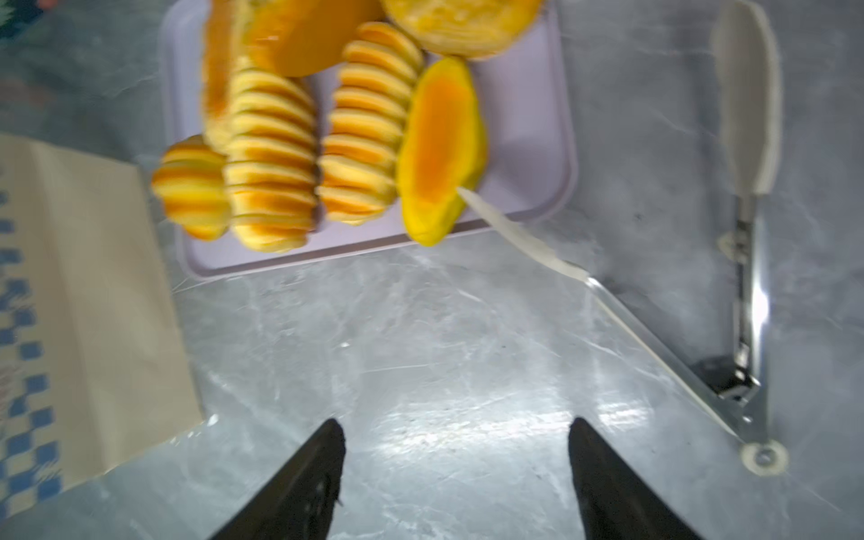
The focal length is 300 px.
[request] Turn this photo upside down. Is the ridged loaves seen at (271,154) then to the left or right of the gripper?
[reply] Right.
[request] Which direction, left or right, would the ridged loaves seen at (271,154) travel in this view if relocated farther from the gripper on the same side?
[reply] Left.
